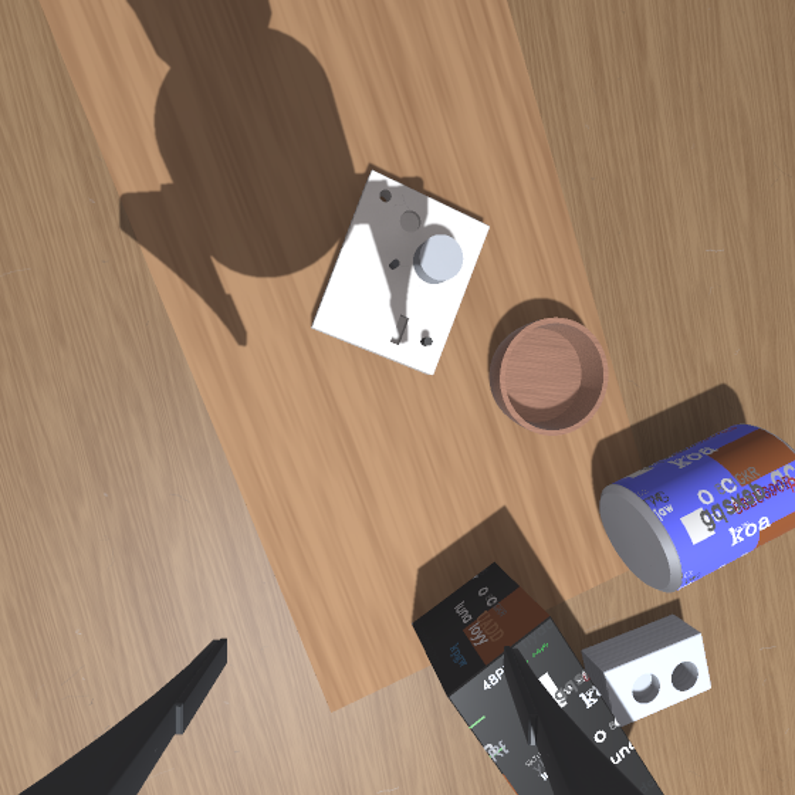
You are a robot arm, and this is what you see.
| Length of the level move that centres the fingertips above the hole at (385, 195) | 18.9 cm |
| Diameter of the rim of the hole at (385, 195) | 0.7 cm |
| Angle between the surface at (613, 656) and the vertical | 0° |
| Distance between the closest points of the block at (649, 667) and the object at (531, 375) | 16.5 cm |
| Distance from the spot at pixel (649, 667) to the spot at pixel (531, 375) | 21.7 cm |
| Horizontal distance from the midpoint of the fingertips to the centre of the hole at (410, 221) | 17.9 cm |
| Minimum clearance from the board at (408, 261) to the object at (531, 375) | 3.5 cm |
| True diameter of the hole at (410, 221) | 1.3 cm |
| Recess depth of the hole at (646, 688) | 0.9 cm |
